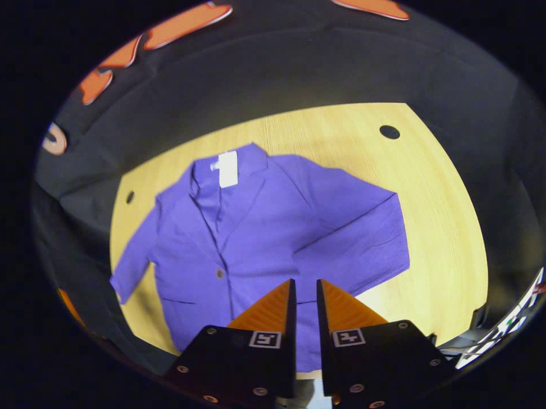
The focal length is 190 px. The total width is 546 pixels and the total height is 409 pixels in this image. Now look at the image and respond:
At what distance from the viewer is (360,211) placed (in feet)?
1.006

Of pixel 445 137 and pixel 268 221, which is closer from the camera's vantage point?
pixel 268 221

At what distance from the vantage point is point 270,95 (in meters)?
0.366

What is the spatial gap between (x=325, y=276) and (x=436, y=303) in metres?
0.252

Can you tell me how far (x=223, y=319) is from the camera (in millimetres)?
278

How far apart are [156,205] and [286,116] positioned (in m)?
0.464

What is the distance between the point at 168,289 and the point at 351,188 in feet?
1.640

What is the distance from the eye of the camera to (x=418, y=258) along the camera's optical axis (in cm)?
24.4

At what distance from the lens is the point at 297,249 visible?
303 millimetres

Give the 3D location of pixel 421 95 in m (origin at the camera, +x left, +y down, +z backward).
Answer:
(-0.410, -0.376, -0.302)

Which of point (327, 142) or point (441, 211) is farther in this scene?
point (327, 142)

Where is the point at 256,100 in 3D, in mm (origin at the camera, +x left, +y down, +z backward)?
(51, -290, -381)

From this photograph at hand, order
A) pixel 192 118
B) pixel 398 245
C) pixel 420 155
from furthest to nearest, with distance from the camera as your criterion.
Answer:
1. pixel 192 118
2. pixel 420 155
3. pixel 398 245

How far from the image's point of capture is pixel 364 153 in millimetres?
359

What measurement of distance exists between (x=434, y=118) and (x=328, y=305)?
29.40 inches

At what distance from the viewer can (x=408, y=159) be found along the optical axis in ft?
1.068

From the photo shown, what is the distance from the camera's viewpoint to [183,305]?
12.75 inches

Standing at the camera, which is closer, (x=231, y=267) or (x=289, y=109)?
(x=231, y=267)

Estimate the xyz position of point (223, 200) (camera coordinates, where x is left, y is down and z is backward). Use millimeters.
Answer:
(111, -11, -397)

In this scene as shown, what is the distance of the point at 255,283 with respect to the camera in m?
0.296

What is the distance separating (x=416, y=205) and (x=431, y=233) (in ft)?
0.241

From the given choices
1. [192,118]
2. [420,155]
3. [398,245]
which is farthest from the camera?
[192,118]

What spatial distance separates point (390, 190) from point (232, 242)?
0.338 m
